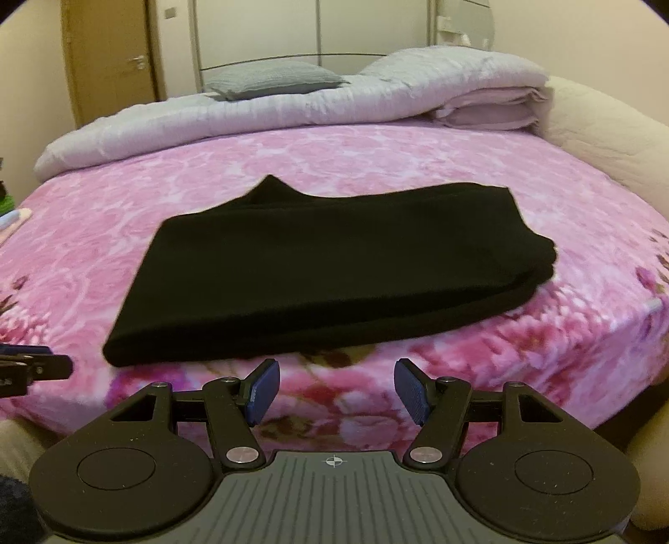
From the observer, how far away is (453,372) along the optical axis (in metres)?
0.198

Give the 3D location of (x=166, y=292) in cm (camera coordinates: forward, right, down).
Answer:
(22.6, -13.7, 0.2)

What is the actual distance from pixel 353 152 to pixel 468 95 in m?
0.579

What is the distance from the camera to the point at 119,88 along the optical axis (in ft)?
4.672

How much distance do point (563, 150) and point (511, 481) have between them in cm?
122.1

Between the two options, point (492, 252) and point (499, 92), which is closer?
point (492, 252)

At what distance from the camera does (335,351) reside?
210mm

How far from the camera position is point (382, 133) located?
0.721 meters

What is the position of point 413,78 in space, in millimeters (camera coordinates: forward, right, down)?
(775, 238, -647)

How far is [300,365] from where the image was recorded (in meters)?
0.201

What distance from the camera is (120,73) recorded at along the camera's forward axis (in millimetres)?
1356

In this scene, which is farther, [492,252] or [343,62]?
[343,62]

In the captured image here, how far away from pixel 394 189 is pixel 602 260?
13.50 inches

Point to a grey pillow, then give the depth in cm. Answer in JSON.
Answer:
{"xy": [271, 81], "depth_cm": 77.2}

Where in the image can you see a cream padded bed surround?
(606, 129)

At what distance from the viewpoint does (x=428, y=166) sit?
544mm

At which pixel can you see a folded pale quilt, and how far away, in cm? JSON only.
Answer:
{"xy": [251, 113], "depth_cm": 76.9}

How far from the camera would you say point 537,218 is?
0.412m

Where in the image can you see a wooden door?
[113,62]

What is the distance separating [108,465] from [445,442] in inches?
2.84

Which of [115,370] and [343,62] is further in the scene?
[343,62]
